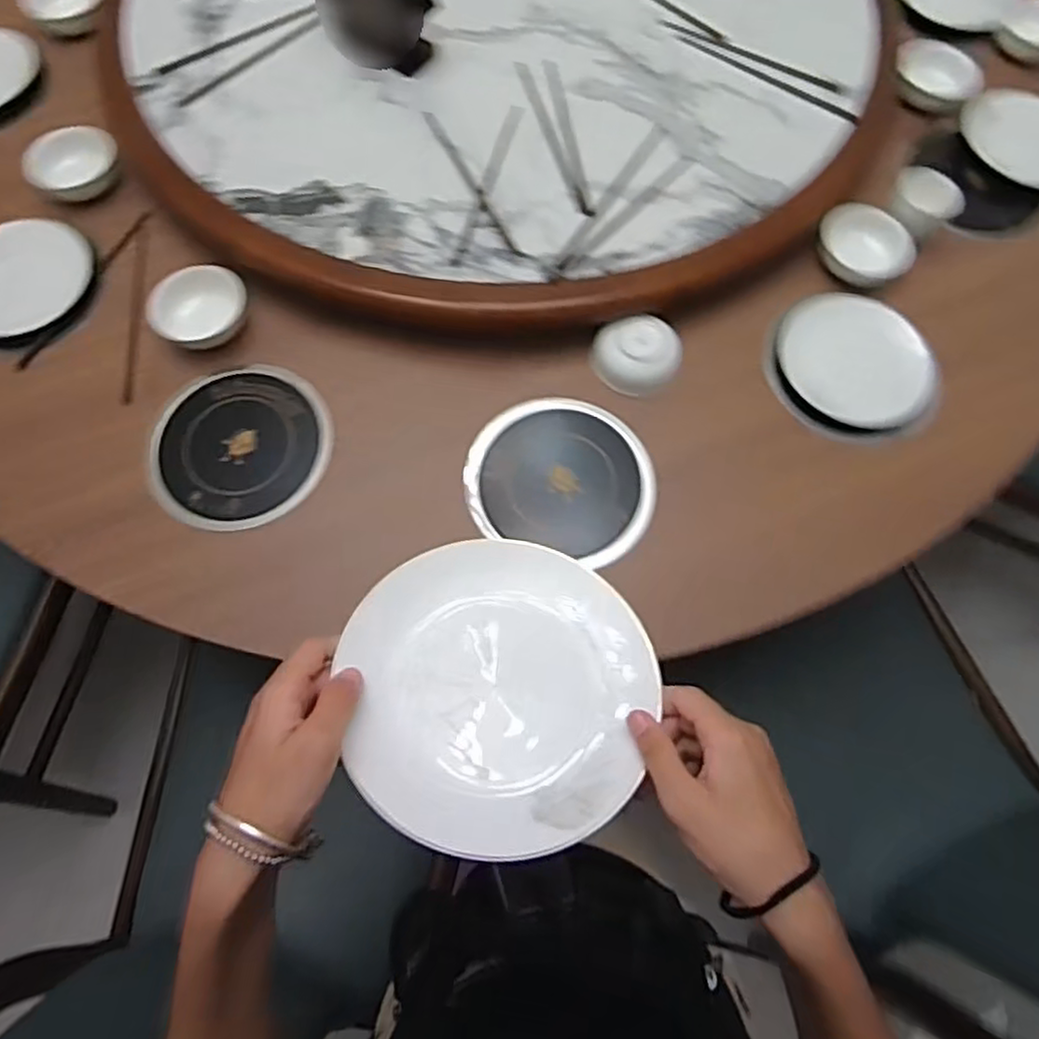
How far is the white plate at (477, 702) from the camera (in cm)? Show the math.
Edge pixels: (333, 671), (660, 671)
Physical span ≈ 19.1 cm
Span in the image = 660 - 333 = 327 px
Focal length ≈ 700 px
Depth = focal length * physical span / span in the image = 700 * 19.1 / 327 = 40.9 cm
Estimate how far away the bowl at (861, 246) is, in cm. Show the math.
Edge pixels: (817, 248), (917, 248)
Physical span ≈ 13.6 cm
Span in the image = 917 - 817 = 100 px
Depth = focal length * physical span / span in the image = 700 * 13.6 / 100 = 95.2 cm
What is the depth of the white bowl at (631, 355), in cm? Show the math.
Edge pixels: (591, 355), (683, 355)
Physical span ≈ 11.7 cm
Span in the image = 683 - 591 = 92 px
Depth = focal length * physical span / span in the image = 700 * 11.7 / 92 = 89.0 cm
